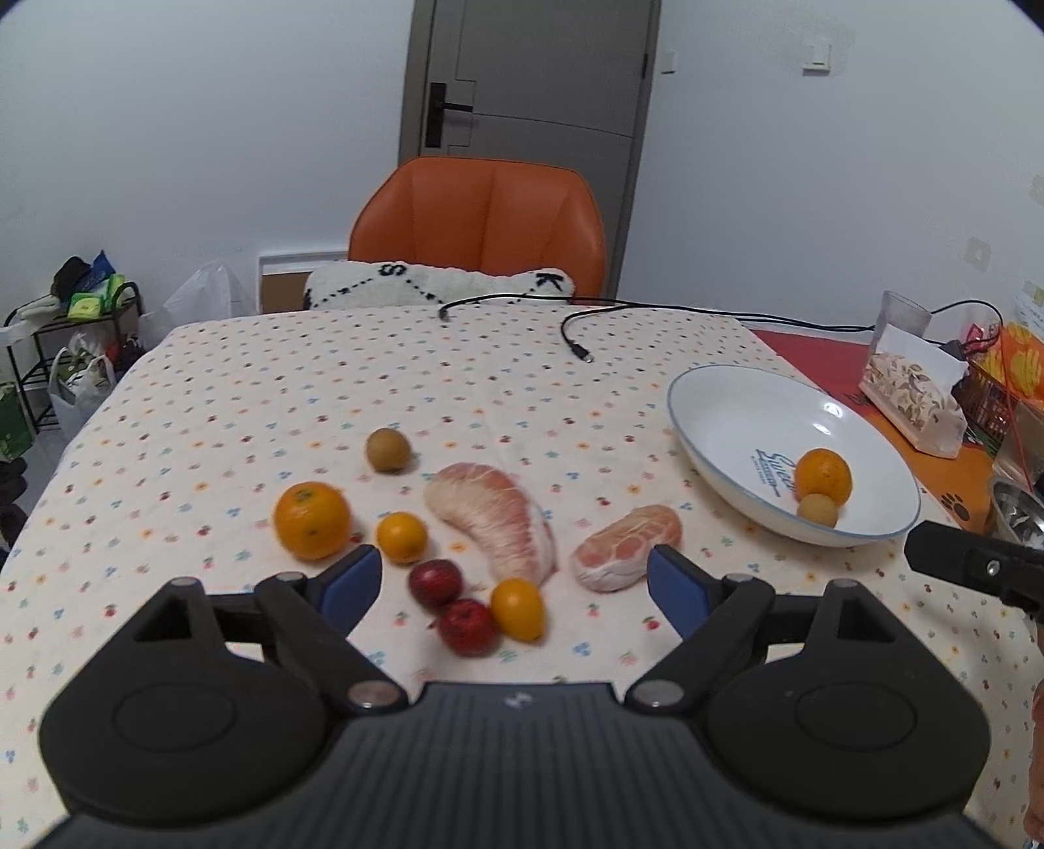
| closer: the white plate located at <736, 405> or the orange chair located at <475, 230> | the white plate |
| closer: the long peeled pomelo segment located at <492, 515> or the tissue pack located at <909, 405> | the long peeled pomelo segment |
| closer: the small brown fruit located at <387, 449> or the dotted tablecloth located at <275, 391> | the small brown fruit |
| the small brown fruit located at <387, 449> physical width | 3 cm |
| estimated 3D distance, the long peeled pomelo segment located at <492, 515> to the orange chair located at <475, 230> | 77 cm |
